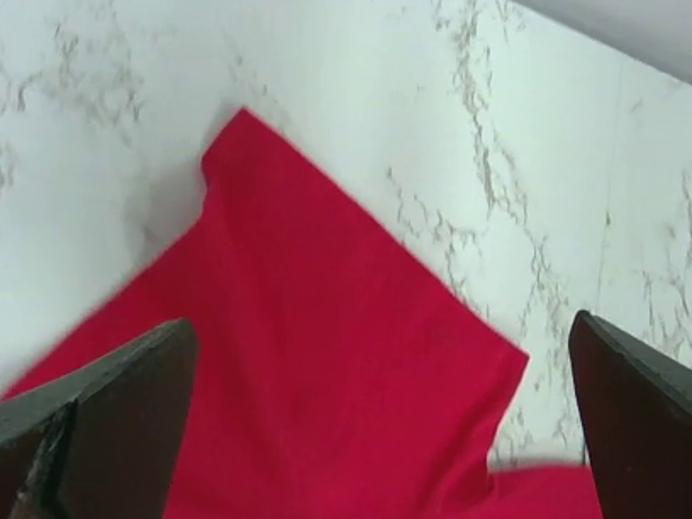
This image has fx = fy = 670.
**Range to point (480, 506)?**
About 29.4 centimeters.

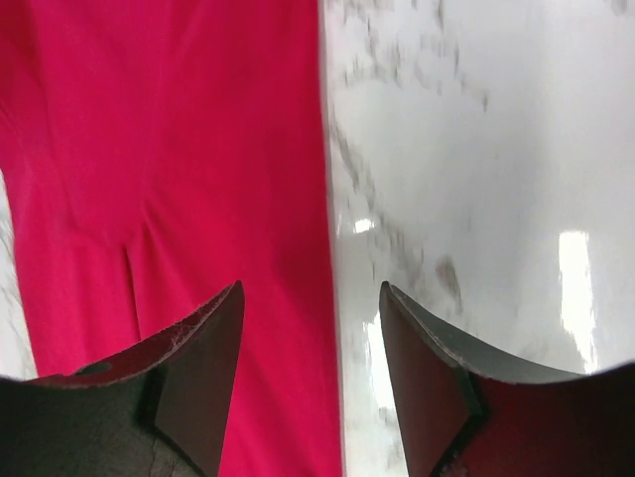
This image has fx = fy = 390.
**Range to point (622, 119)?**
About 11.3 centimeters.

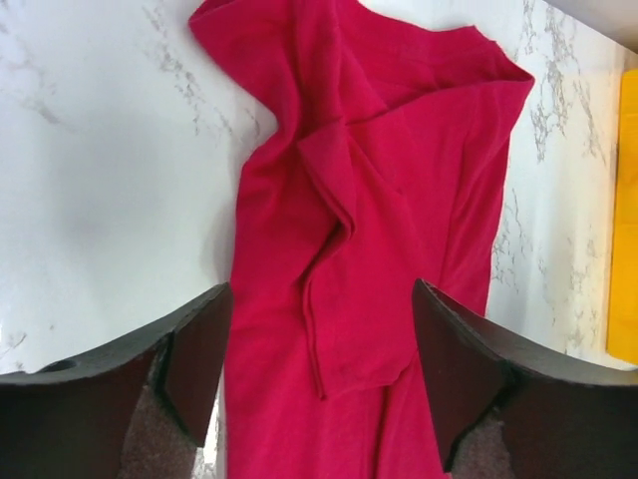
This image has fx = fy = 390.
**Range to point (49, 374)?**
About 6.4 centimeters.

